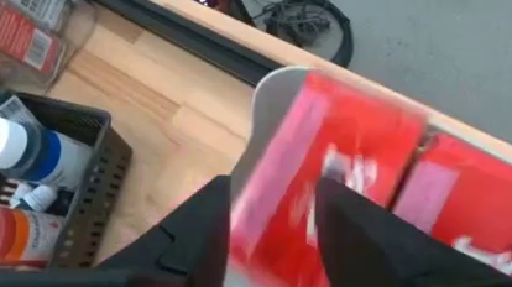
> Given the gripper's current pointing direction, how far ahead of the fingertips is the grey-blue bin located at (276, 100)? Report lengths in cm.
9.1 cm.
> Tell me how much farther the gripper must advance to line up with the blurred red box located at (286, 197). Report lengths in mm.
11 mm.
